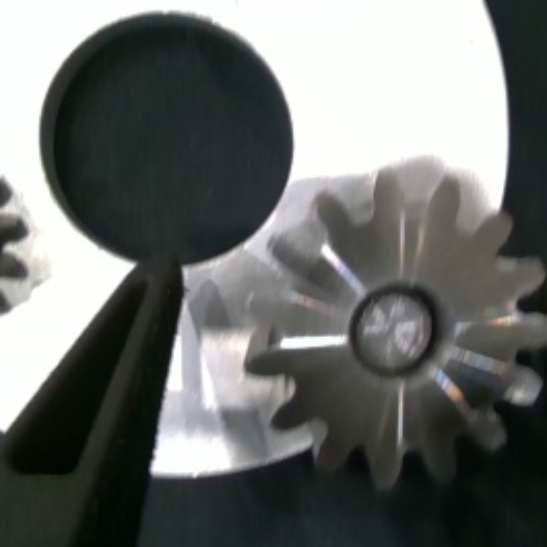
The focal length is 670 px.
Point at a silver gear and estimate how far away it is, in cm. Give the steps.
Position in the image: (395, 333)
Opposite edges: (318, 422), (500, 214)
Size in pixels = √((500 − 318)² + (422 − 214)²) = 276 px
Actual size ≈ 4.3 cm
Depth = focal length × actual size ÷ size in pixels = 670 × 4.3 ÷ 276 = 10.4 cm
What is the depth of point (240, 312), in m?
0.139
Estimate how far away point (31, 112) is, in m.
0.134
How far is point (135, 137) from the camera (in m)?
0.143
